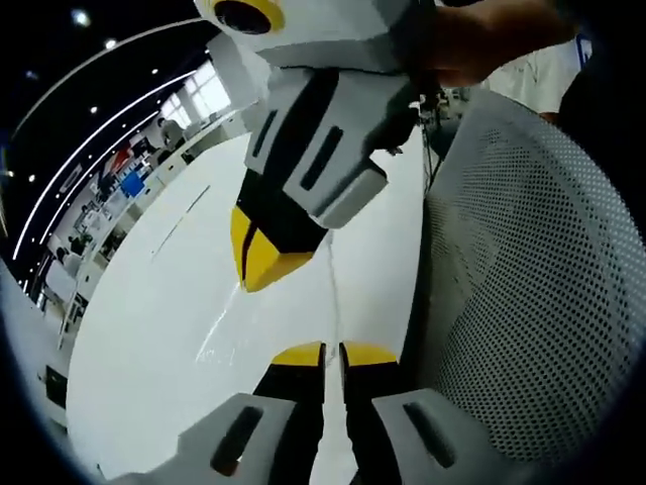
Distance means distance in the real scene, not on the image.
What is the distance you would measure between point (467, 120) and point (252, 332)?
1.078ft

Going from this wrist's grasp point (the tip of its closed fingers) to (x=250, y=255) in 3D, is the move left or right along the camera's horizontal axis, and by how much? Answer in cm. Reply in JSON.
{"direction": "left", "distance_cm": 4.0}

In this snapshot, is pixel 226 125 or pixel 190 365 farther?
pixel 226 125

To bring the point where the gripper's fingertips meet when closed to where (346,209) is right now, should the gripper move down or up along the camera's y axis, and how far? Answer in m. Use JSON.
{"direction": "up", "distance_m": 0.064}

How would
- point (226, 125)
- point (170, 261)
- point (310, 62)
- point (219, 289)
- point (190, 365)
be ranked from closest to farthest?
point (310, 62) → point (190, 365) → point (219, 289) → point (170, 261) → point (226, 125)

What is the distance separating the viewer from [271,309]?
0.753 ft

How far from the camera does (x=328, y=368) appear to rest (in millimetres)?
170

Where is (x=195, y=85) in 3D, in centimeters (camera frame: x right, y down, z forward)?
(-314.5, -373.2, 321.4)

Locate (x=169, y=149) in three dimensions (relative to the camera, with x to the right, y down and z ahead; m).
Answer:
(-2.677, -1.592, 2.566)

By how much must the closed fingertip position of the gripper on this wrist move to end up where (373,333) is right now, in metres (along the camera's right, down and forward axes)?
(0.044, 0.031, 0.056)

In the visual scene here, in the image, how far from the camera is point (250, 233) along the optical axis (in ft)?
0.366

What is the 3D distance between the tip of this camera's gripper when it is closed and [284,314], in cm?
11.0

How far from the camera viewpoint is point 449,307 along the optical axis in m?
0.162

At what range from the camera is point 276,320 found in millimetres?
219

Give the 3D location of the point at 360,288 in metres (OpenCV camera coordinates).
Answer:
(0.033, 0.045, 0.216)

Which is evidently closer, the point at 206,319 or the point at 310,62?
the point at 310,62

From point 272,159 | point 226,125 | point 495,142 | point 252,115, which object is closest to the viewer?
point 272,159

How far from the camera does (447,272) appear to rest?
0.598ft

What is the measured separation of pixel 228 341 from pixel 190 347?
0.243ft

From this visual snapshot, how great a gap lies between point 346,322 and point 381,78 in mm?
193

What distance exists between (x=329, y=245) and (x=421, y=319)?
5.34 inches

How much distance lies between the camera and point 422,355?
0.160m

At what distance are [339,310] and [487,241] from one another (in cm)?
15.0

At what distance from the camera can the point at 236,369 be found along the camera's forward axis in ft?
0.621

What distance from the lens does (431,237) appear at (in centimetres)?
23.4

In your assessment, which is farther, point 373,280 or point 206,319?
point 206,319
